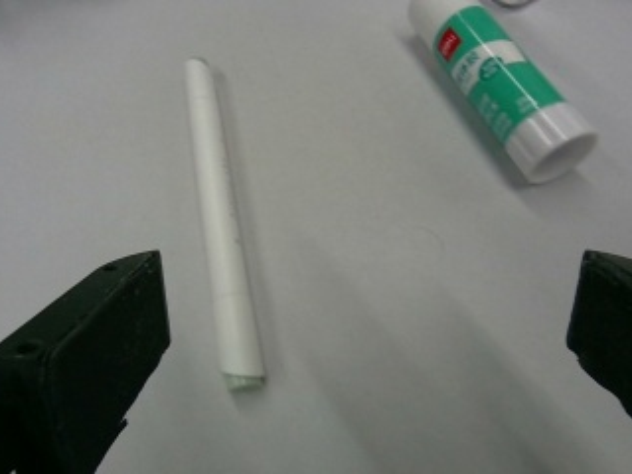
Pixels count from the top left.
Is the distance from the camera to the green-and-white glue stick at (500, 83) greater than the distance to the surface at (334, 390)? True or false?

true

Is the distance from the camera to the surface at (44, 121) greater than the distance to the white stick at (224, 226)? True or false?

true

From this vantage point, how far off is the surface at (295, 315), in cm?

I'd estimate 14.2cm.

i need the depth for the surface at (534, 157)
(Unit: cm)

13.9cm.

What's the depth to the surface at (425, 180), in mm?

That's 161mm.

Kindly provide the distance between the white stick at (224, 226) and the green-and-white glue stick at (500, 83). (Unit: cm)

My estimate is 10.9cm.

